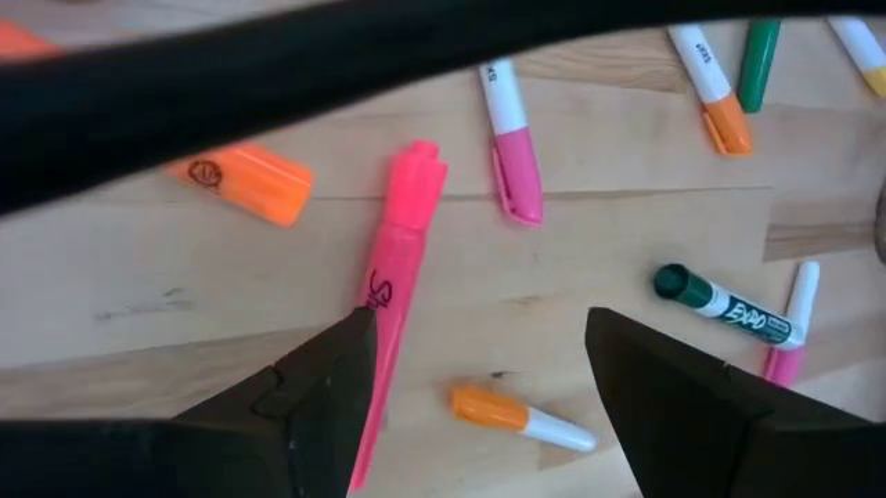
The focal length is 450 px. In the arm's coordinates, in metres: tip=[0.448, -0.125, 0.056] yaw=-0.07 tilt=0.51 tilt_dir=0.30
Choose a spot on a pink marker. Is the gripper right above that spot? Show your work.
Pink marker: at (391, 289)
Spot straight below the gripper: (413, 289)
Gap right in the image ≈ -0.007 m
Gap up in the image ≈ 0.001 m
Image right, in the arm's axes = (cos(yaw), sin(yaw)) = (cos(-0.07), sin(-0.07)) = (0.998, -0.070)
Image up, in the arm's axes = (-sin(yaw), cos(yaw)) = (0.070, 0.998)
Move = gap right × image right + gap up × image up = -0.007 × (0.998, -0.070) + 0.001 × (0.070, 0.998) = (-0.007, 0.001) m
Goal = tip + move = (0.448, -0.125) + (-0.007, 0.001) = (0.441, -0.124) m
Length of the move = √((-0.007)² + 0.001²) = 0.007 m
Lined up (within 0.02 m)? 0.007 < 0.02, so yes
